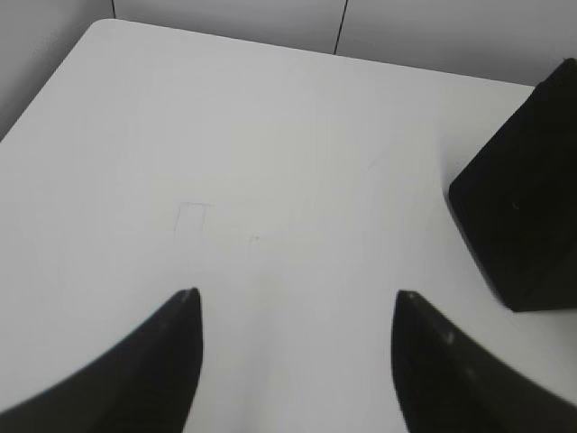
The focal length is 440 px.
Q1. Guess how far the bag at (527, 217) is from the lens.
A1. About 0.382m.

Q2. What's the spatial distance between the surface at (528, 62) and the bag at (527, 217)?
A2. About 0.456m.

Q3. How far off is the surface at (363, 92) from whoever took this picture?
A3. About 0.617m.

